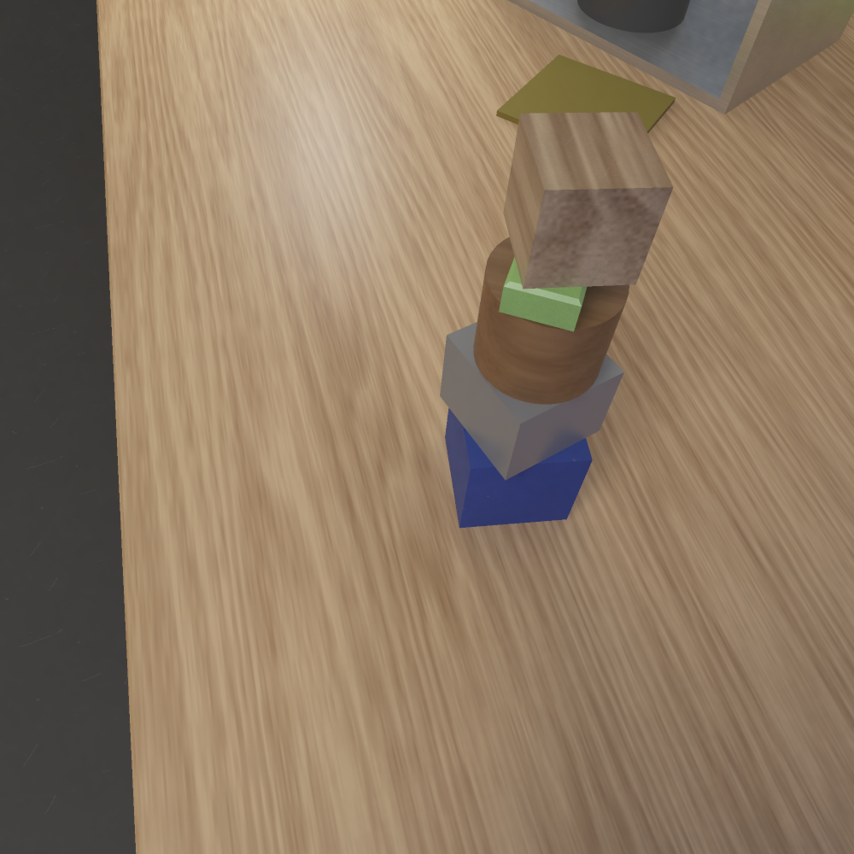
camera-nearest of point (786, 13) and point (44, 117) = Point (786, 13).
range offset point (778, 23) behind point (791, 611) = 0.199 m.
the cube at (583, 199) z-depth = 0.207 m.
distance from camera to point (628, 56) = 0.599 m.
point (405, 217) camera range = 0.476 m.
spatial distance the cube at (583, 199) to point (628, 56) = 0.473 m.
